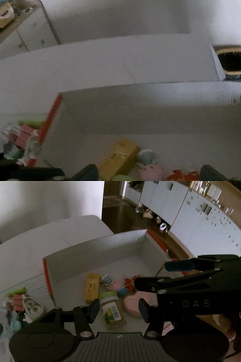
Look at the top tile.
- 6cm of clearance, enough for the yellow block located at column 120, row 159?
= yes
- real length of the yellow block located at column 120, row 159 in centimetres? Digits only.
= 7.0
